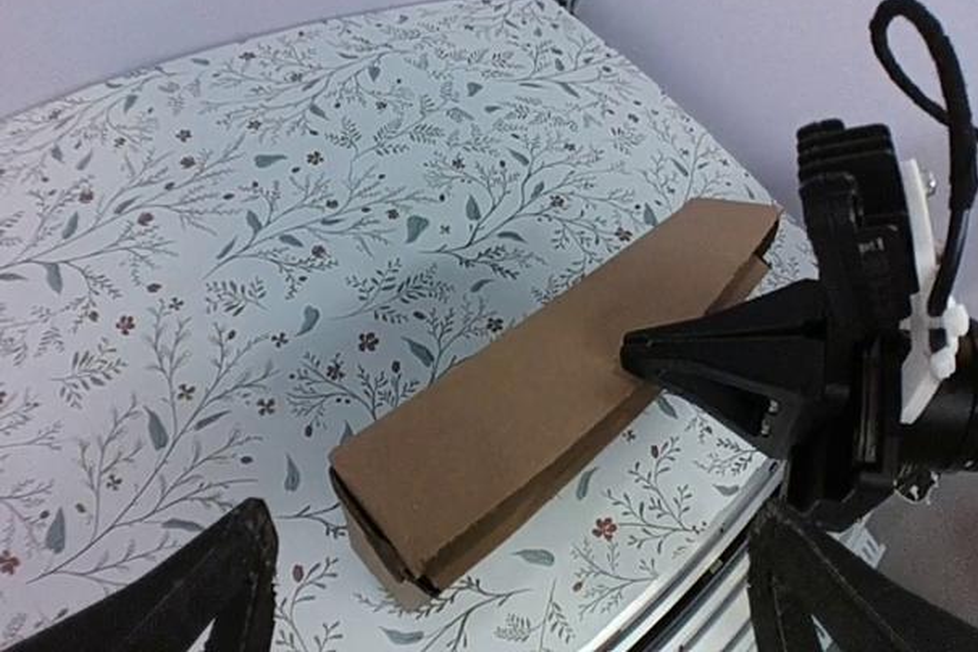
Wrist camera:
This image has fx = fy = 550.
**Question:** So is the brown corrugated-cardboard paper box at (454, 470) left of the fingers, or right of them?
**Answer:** Left.

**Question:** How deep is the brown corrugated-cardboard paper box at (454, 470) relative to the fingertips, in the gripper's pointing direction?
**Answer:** About 7.1 centimeters.

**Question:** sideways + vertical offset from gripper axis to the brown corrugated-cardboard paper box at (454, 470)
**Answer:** Left: 2.0 centimeters / down: 5.7 centimeters.

